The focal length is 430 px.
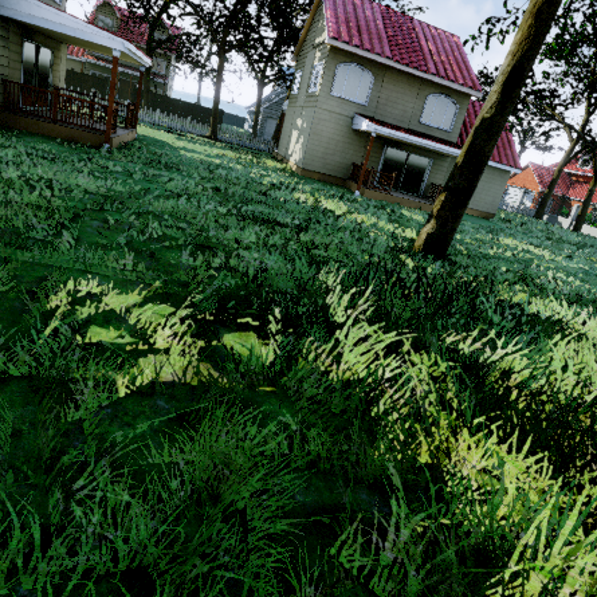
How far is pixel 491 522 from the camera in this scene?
2.51 m

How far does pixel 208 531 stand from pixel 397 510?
1034 millimetres

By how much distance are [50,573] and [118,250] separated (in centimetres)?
448

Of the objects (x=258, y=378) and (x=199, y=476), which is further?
(x=258, y=378)

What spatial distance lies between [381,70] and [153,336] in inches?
809

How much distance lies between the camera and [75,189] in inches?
303

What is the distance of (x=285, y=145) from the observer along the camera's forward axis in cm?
2625

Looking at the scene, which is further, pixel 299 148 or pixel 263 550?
pixel 299 148

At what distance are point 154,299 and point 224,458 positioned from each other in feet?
7.73

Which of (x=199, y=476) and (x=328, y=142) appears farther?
(x=328, y=142)

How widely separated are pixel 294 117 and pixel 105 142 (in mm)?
14051

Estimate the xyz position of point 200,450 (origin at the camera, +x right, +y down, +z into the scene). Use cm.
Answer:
(-57, 89, 266)

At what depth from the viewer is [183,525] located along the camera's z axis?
7.03 feet

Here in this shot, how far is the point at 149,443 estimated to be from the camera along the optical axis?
8.69 ft

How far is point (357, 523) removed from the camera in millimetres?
2551

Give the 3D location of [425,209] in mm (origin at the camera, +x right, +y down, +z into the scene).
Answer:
(6283, -4387, 20320)

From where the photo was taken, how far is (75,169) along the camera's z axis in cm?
914

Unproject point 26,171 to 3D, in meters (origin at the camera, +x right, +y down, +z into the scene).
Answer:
(-5.13, -2.46, 8.49)

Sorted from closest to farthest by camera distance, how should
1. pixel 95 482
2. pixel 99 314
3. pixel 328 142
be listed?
pixel 95 482 → pixel 99 314 → pixel 328 142

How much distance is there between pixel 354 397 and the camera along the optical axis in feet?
11.5

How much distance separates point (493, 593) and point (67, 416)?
2.65 m

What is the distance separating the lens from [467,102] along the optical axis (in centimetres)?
2150

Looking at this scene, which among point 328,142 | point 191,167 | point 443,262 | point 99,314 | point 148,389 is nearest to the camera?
point 148,389
